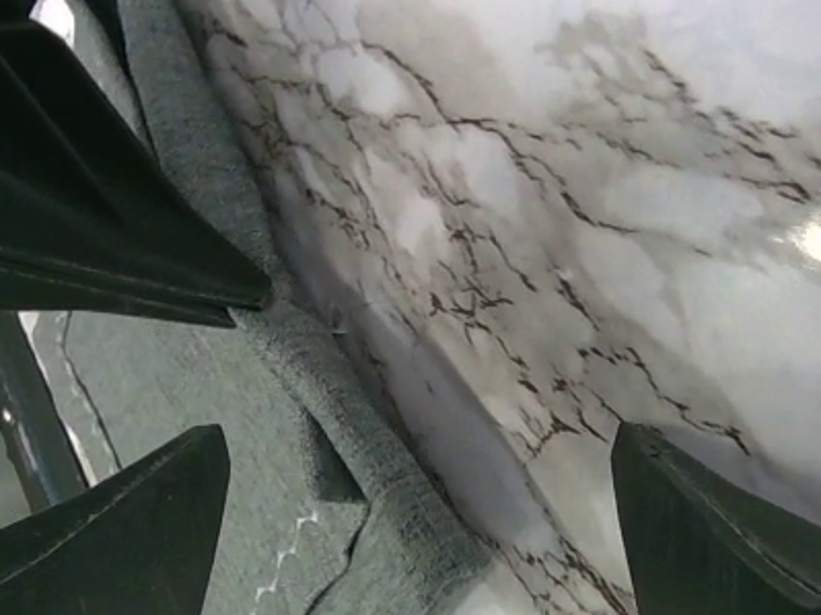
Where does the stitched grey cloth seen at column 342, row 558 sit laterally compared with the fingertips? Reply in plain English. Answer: The arm's lateral step to align the jaws with the stitched grey cloth is 0.023 meters left.
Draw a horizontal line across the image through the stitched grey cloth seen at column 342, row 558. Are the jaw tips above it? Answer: Yes.
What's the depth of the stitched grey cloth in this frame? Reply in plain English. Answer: The z-distance from the camera to the stitched grey cloth is 0.219 meters.
